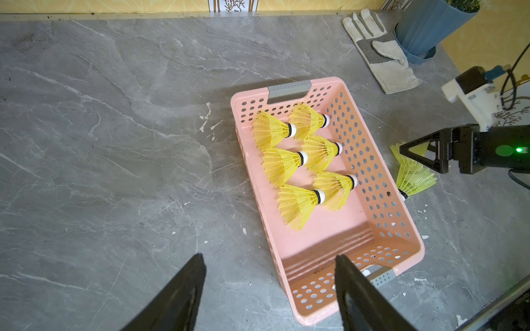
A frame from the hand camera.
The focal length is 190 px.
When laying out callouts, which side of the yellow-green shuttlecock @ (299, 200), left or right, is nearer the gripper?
left

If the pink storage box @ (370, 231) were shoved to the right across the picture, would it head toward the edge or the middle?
the edge

